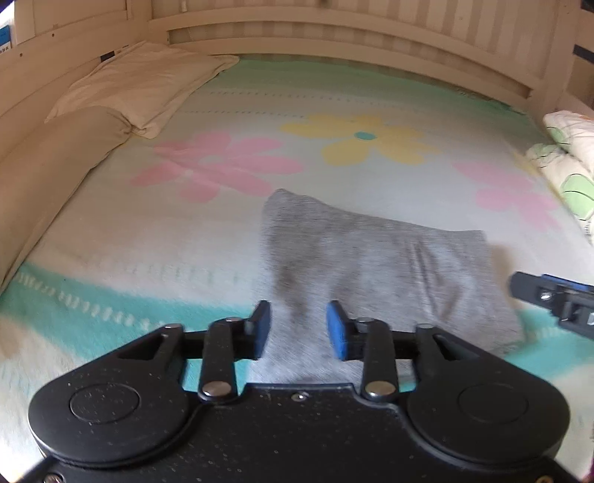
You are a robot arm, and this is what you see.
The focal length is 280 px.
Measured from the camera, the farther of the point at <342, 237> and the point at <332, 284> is the point at <342, 237>.
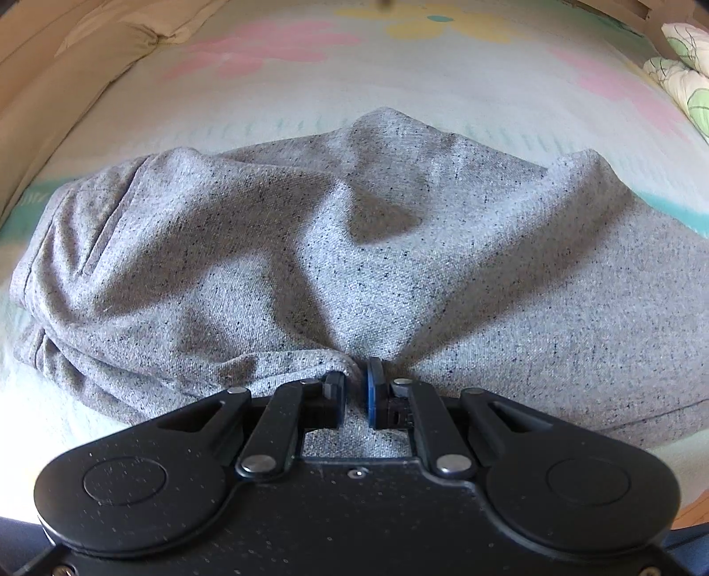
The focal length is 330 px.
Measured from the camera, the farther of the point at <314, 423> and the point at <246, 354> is the point at <246, 354>.
